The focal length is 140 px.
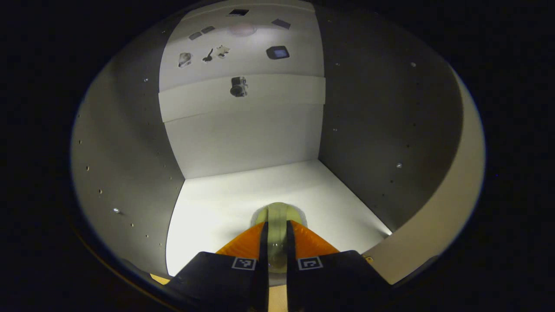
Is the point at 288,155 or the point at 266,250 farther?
the point at 288,155

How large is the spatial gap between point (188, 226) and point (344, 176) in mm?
337

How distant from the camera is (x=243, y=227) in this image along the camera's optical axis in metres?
0.20

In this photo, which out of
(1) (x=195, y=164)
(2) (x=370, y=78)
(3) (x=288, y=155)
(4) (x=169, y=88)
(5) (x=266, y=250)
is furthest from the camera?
(3) (x=288, y=155)

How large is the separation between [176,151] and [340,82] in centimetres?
39.5

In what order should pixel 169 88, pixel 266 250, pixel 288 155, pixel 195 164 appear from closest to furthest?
pixel 266 250, pixel 169 88, pixel 195 164, pixel 288 155

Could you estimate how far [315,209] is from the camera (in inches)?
9.22

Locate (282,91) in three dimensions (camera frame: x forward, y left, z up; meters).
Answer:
(0.263, -0.015, 0.160)

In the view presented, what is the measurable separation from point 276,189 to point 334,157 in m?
0.16

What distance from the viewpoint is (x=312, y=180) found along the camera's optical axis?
311 millimetres

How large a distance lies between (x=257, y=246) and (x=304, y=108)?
30.7cm

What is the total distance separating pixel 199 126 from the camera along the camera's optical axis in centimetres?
25.1

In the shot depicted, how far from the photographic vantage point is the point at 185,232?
6.71 inches

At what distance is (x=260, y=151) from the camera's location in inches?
12.99

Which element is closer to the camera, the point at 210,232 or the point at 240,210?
the point at 210,232

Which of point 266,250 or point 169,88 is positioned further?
point 169,88

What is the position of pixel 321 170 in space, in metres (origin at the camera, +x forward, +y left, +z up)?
(0.341, -0.120, -0.037)

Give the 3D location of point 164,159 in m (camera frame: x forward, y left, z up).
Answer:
(0.214, 0.223, -0.003)

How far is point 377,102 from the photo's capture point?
0.510ft

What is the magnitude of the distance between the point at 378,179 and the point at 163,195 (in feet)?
1.24

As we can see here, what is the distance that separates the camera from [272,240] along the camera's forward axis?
0.11m

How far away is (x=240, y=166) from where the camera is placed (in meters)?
0.34

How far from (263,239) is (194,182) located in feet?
0.91
